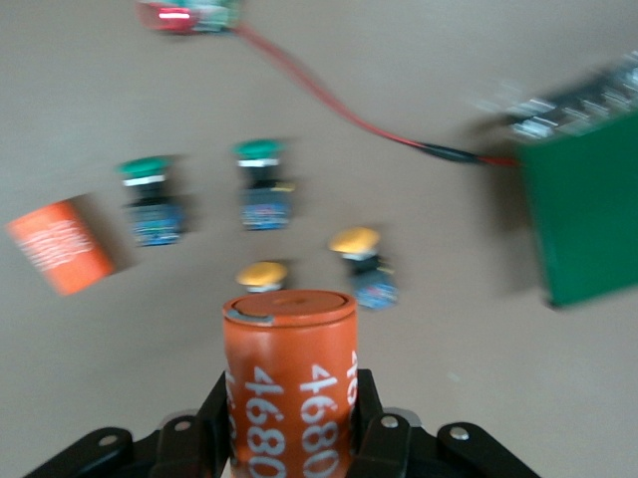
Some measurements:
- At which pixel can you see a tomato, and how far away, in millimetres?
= No tomato in this image.
